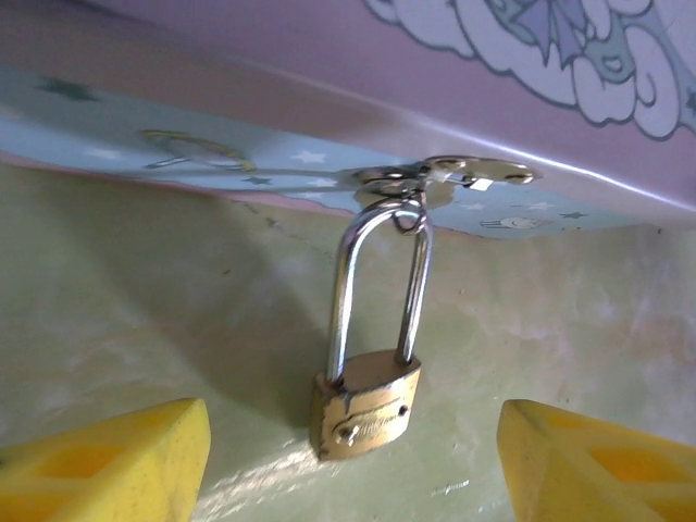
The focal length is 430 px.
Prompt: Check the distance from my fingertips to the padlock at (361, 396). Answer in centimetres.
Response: Around 1.2 centimetres to the padlock at (361, 396).

